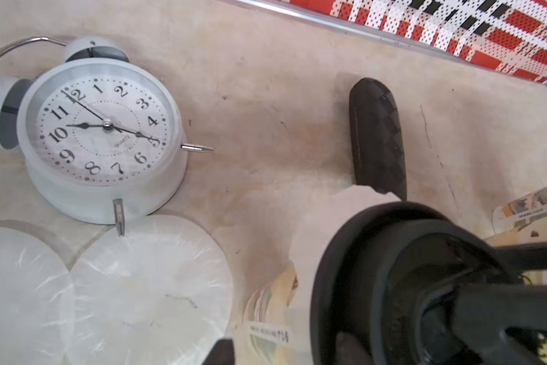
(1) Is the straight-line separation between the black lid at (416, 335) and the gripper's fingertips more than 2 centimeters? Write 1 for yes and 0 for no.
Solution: 1
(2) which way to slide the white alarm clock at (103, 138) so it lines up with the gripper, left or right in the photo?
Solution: right
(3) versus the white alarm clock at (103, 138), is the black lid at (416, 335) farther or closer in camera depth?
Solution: closer
